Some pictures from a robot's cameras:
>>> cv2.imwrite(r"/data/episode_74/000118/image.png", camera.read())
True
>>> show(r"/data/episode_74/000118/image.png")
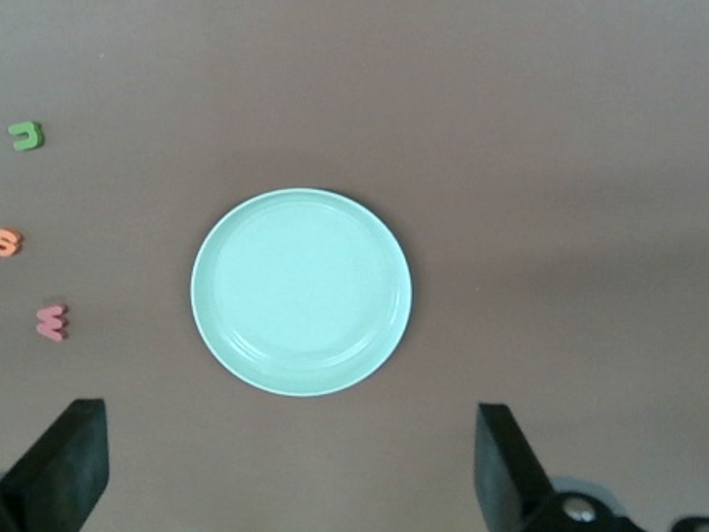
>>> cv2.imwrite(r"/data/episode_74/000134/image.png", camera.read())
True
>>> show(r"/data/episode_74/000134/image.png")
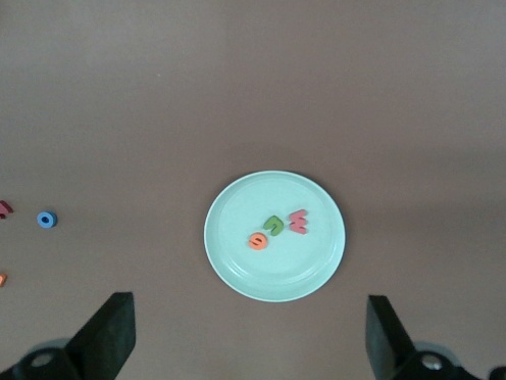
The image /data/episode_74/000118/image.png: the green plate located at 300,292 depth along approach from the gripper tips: 41 cm
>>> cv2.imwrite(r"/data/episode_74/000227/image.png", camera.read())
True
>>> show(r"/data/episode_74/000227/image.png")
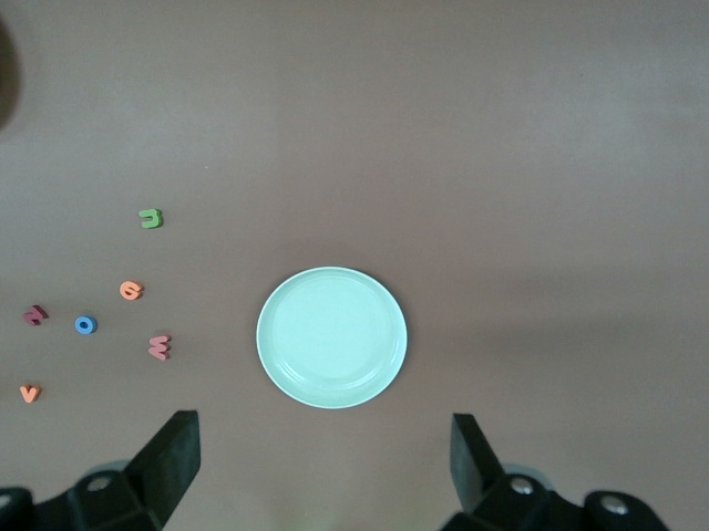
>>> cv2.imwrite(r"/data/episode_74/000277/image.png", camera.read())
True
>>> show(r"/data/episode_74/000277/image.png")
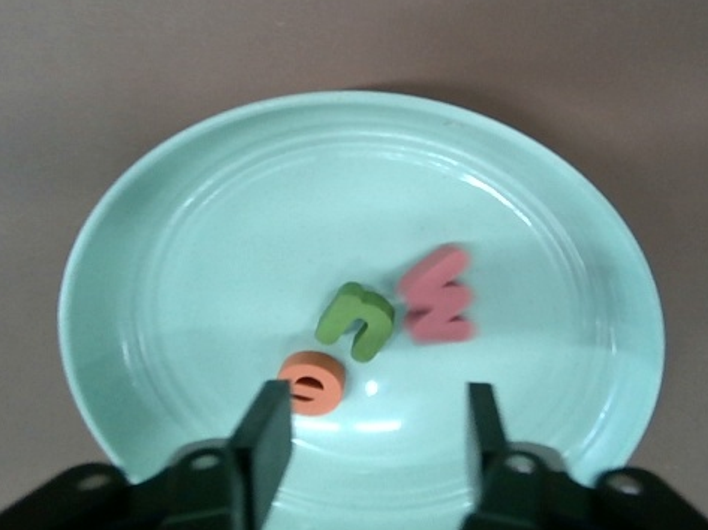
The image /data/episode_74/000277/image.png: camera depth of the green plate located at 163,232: 19 cm
